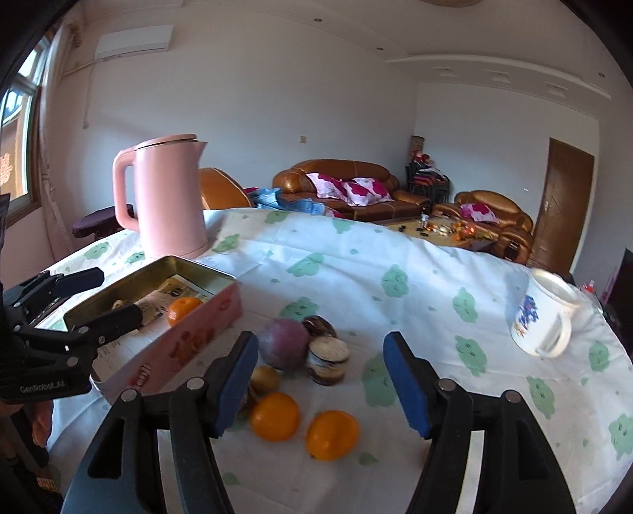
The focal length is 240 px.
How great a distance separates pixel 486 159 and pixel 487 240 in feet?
7.679

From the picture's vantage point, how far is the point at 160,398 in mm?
61

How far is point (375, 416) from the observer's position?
17.4 cm

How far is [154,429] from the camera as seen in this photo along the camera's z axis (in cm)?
5.3

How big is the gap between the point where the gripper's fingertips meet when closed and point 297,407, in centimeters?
7.2

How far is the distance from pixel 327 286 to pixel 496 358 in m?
0.258

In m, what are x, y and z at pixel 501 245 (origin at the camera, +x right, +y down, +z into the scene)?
(2.219, -0.325, 2.352)

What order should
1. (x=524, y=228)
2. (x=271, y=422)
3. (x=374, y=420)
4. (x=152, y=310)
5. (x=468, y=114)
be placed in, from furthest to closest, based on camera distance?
(x=468, y=114)
(x=524, y=228)
(x=152, y=310)
(x=374, y=420)
(x=271, y=422)

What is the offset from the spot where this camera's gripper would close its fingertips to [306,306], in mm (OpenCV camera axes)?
(-18, 7, 179)

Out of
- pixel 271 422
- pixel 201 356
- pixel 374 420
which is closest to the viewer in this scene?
pixel 271 422

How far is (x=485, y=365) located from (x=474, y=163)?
429.0cm

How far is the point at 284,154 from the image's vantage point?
2.631 m

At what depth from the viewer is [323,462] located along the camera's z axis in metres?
0.136

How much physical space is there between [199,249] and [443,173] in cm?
442.9

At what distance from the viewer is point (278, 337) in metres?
0.199

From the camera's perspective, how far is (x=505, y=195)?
2921 millimetres

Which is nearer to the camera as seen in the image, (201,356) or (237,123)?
(201,356)

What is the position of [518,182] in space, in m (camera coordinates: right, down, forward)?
(3.154, -1.422, 2.673)

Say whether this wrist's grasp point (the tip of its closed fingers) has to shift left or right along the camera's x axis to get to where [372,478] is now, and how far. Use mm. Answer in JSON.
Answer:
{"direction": "right", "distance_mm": 36}

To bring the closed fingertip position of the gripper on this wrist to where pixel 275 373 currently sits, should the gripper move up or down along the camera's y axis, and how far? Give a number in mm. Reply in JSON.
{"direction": "down", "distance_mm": 50}

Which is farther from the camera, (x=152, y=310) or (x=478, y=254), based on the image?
(x=478, y=254)

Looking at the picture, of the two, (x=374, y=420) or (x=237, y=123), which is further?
(x=237, y=123)

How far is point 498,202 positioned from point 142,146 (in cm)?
394.7

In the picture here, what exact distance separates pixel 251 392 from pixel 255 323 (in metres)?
0.116

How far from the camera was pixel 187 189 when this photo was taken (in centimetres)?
35.8

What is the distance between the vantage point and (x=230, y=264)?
1.279 ft

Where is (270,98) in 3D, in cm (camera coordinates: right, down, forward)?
(-55.7, -197.1, 220.2)
